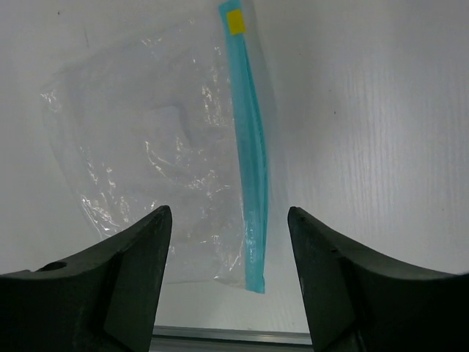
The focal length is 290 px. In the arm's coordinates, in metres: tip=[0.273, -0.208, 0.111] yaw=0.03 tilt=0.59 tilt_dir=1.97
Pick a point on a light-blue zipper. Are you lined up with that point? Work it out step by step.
Light-blue zipper: pixel (248, 120)
Spot straight below the gripper: (260, 168)
Offset right in the picture ≈ -0.011 m
Offset up in the picture ≈ 0.038 m
Picture right, in the arm's axes = (cos(yaw), sin(yaw)) = (cos(0.03), sin(0.03)) = (1.000, 0.030)
Picture up, in the arm's axes = (-sin(yaw), cos(yaw)) = (-0.030, 1.000)
Move = offset right · picture right + offset up · picture up = -0.011 · (1.000, 0.030) + 0.038 · (-0.030, 1.000) = (-0.012, 0.038) m
Goal = tip + move = (0.273, -0.208) + (-0.012, 0.038) = (0.261, -0.170) m
Length of the move = √((-0.012)² + 0.038²) = 0.040 m
Lined up (within 0.02 m)? 0.040 ≥ 0.02, so no
